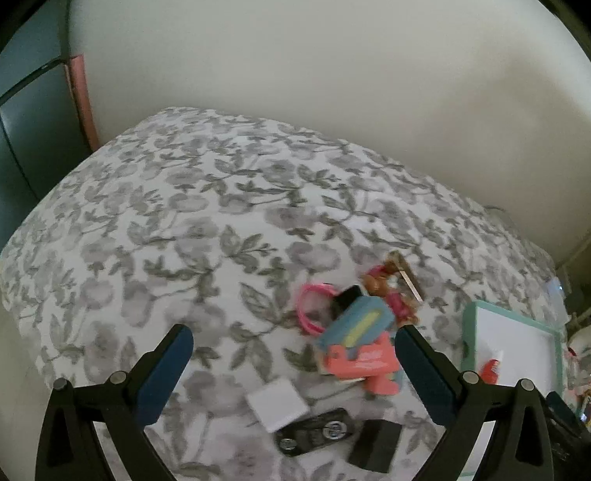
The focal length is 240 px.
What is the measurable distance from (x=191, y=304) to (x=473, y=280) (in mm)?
404

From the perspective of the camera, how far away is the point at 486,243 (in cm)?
36.0

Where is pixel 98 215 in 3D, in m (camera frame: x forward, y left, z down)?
(0.310, 0.340, -0.050)

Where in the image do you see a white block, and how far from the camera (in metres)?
(278,403), 0.168 metres

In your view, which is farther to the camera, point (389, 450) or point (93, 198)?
point (93, 198)

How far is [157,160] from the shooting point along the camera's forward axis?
1.356 ft

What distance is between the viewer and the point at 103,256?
0.865 ft

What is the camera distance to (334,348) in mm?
183

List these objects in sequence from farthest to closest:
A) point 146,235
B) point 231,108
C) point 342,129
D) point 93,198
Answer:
1. point 231,108
2. point 342,129
3. point 93,198
4. point 146,235

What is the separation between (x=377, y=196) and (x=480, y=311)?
0.251 meters

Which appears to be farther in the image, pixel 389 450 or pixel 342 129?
pixel 342 129

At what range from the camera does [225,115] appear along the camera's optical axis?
56.2 centimetres

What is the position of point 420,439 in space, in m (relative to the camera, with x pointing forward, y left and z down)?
(0.163, -0.136, 0.209)

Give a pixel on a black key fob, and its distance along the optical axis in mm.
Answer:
[317,433], 153 mm

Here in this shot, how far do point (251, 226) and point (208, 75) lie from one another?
0.540 metres

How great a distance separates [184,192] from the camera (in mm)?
356

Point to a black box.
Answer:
(375, 444)

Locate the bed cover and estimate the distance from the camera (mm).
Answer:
(200, 231), 307 mm

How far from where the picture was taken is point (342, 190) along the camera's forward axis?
38.8 centimetres

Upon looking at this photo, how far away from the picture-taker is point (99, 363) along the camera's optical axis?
0.577ft

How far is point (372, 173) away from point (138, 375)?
0.466 meters
